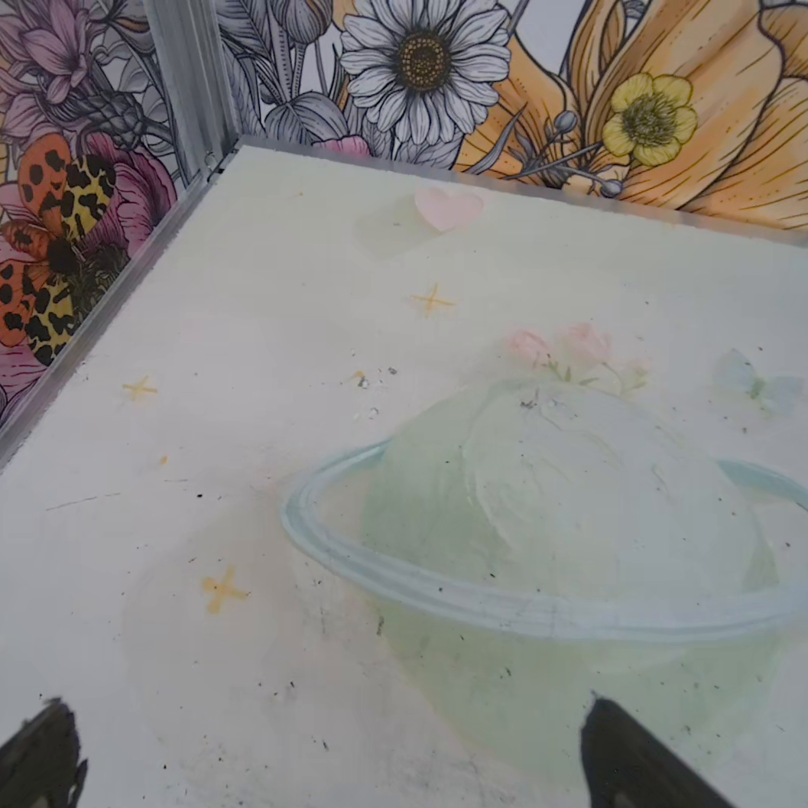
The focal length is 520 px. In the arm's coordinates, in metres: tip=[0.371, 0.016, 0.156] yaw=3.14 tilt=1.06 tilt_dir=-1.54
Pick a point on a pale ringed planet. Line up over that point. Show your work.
Pale ringed planet: at (563, 539)
Spot straight below the gripper: (348, 781)
Error right in the picture ≈ 0.111 m
Error up in the picture ≈ 0.095 m
Picture right, in the arm's axes = (cos(yaw), sin(yaw)) = (cos(3.14), sin(3.14)) = (-1.000, 0.002)
Picture up, in the arm's axes = (-sin(yaw), cos(yaw)) = (-0.002, -1.000)
Move = error right × picture right + error up × picture up = 0.111 × (-1.000, 0.002) + 0.095 × (-0.002, -1.000) = (-0.111, -0.095) m
New position = tip + move = (0.371, 0.016) + (-0.111, -0.095) = (0.260, -0.079) m
Distance to move = √((-0.111)² + (-0.095)²) = 0.146 m
Lined up to begin with (within 0.02 m)? 0.146 ≥ 0.02, so no
